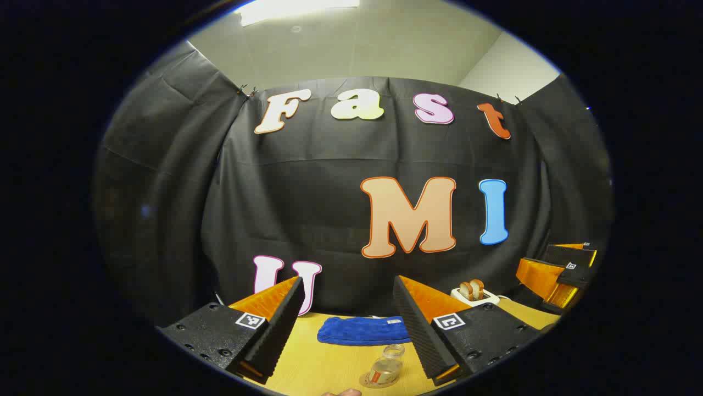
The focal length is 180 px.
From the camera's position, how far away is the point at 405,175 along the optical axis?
600 mm

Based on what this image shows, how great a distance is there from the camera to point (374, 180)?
591 mm

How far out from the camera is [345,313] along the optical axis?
574 millimetres

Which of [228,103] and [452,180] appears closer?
[452,180]

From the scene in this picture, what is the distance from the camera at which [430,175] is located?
0.597m

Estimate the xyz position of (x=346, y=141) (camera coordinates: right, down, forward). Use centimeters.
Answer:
(-1.9, -25.5, 63.3)

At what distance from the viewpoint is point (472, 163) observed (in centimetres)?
58.7

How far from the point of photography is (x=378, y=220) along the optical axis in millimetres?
582

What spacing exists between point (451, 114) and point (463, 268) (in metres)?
0.764

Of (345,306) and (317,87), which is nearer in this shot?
(345,306)

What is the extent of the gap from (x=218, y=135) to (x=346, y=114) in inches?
25.54

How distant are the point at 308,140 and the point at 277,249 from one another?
49.7cm

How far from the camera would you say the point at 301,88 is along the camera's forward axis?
73.5 cm

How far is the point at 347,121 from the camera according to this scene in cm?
64.9

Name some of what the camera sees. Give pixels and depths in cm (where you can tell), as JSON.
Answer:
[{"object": "blue towel", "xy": [362, 331], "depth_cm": 42.1}, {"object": "wooden table", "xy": [308, 363]}, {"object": "round coaster", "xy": [366, 380]}, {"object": "white toaster", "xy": [475, 296], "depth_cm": 36.0}, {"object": "clear water bottle", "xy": [387, 366]}]

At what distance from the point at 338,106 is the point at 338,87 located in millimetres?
164

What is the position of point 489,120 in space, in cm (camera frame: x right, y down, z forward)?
(70.7, -46.6, 59.8)
